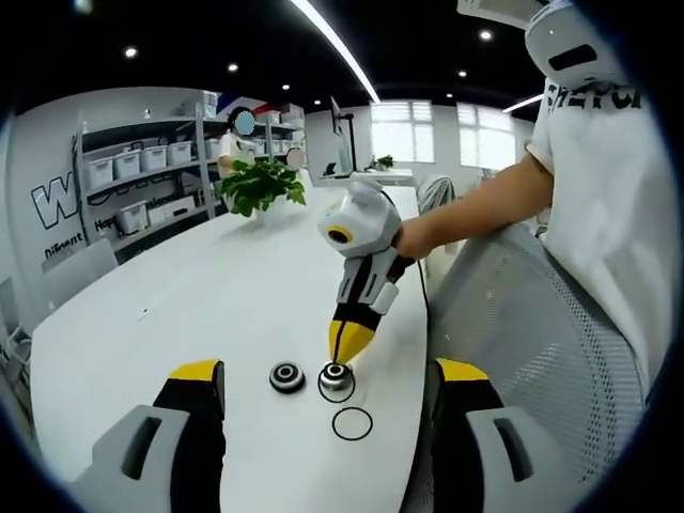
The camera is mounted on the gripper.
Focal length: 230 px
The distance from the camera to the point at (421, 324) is 0.341m.
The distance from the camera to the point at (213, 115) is 2.135m.
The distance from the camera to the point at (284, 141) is 3.686m.
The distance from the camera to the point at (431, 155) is 4.943m.
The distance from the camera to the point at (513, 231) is 0.236m.
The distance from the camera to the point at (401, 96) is 4.448m.
